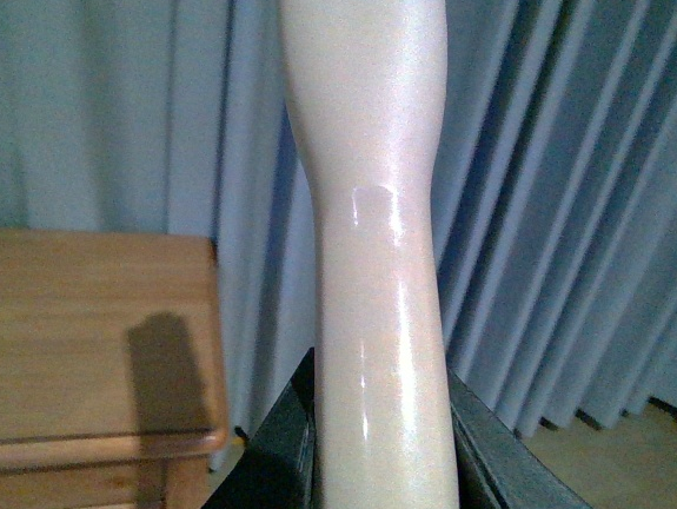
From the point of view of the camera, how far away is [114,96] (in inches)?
24.52

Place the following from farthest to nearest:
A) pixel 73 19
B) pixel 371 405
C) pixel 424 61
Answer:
1. pixel 73 19
2. pixel 424 61
3. pixel 371 405

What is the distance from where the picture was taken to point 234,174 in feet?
2.19

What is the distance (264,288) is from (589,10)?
65.7cm

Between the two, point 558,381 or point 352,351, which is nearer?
point 352,351

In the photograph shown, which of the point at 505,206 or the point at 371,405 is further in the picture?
the point at 505,206

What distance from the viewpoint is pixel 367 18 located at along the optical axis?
0.307ft

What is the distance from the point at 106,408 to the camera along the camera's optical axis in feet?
1.32

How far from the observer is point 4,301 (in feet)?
1.70

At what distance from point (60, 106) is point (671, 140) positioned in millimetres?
1015

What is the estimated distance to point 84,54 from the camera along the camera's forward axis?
0.59m

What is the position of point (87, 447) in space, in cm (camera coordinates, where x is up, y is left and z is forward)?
(-15.5, 20.2, 36.8)

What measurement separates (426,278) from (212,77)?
61.9 centimetres

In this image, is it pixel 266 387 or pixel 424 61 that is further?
pixel 266 387

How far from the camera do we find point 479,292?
88.8 centimetres

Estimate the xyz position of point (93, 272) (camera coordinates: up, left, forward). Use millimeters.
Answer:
(-24, 316, 597)

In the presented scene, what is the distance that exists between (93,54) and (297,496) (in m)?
0.68

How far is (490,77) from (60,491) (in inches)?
28.47

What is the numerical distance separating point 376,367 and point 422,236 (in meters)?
0.03

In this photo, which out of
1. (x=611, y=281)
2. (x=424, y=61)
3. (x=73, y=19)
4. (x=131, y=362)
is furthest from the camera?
(x=611, y=281)

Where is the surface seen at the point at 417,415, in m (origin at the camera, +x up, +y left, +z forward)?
(-0.025, -0.012, 0.072)

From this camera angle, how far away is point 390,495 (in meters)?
0.07

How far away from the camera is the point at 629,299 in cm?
103.7
